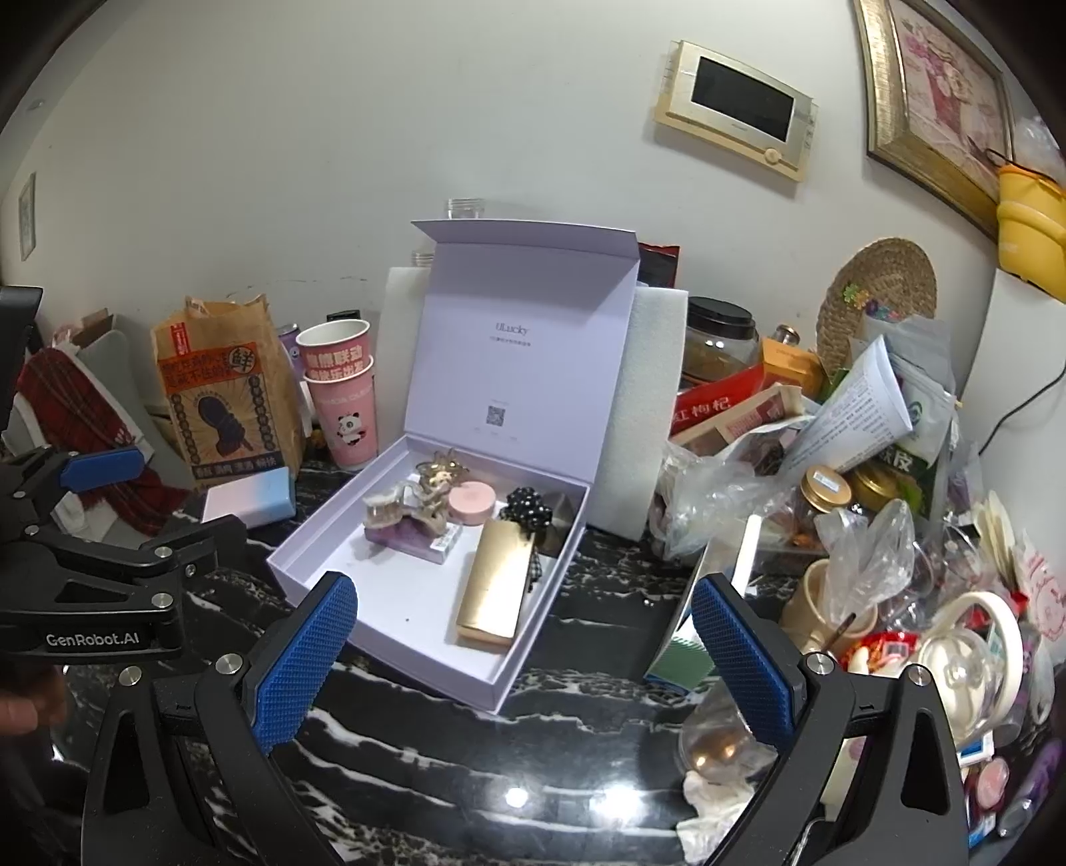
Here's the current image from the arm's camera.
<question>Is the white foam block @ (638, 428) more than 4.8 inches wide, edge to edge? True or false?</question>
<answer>False</answer>
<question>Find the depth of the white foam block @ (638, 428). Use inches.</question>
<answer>14.6 inches</answer>
